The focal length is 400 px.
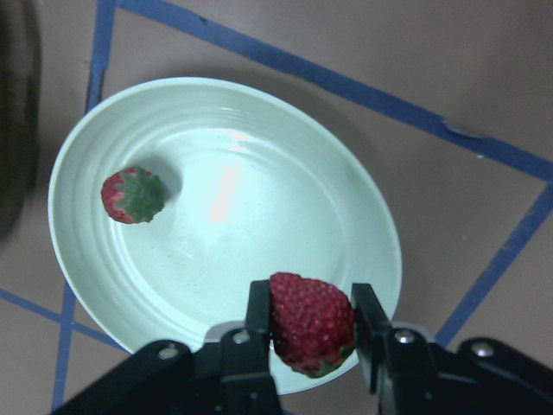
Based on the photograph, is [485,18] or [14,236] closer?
[485,18]

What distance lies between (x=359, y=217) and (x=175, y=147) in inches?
4.15

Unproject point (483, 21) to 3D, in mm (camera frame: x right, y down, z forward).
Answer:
(87, -80, 175)

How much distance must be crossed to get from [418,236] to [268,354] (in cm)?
13.2

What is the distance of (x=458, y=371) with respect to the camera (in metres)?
0.103

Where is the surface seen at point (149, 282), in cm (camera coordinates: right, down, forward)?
(-8.7, 5.0, 26.4)

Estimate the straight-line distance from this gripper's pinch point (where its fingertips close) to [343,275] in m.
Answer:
0.074

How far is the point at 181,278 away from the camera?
25.9 cm

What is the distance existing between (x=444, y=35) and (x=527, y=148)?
0.219ft

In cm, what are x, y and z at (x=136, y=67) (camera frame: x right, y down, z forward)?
(-7.7, -7.3, 21.3)

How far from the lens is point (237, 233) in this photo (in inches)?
9.36

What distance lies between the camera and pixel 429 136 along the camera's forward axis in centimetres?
19.9

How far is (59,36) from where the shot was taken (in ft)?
0.705

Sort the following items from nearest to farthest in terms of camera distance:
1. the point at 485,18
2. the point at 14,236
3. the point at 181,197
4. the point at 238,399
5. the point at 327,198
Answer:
the point at 238,399 < the point at 485,18 < the point at 327,198 < the point at 181,197 < the point at 14,236

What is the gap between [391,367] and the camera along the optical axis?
3.74 inches

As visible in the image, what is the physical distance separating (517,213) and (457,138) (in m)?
0.051

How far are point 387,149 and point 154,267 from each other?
161mm

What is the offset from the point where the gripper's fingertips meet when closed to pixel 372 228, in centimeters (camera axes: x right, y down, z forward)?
(3.4, -2.7, 4.6)

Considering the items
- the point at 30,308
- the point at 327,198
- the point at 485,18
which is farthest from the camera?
the point at 30,308

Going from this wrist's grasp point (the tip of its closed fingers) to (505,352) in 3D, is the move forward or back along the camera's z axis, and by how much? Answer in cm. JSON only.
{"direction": "back", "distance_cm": 5.6}

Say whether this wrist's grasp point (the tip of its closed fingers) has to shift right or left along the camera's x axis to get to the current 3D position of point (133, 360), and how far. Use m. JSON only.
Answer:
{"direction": "left", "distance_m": 0.049}

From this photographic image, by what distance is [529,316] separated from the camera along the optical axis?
0.749ft

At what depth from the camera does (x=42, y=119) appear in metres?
0.238

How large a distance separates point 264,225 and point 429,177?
9.3 centimetres

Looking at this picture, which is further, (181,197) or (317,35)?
(181,197)

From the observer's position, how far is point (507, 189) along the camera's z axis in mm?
202

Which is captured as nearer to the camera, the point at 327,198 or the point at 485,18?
the point at 485,18
